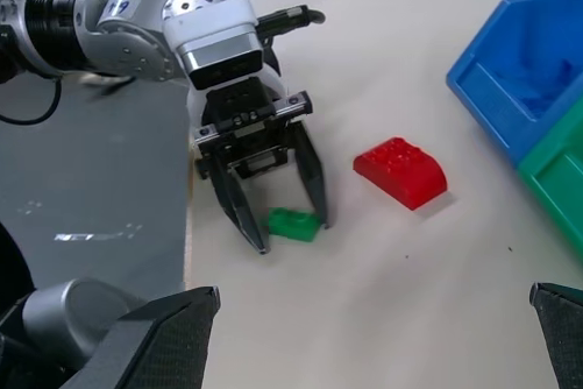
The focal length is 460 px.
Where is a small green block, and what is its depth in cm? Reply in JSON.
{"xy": [298, 225], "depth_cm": 28.4}
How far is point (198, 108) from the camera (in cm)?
28.0
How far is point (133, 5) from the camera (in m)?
0.301
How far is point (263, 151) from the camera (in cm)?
30.8
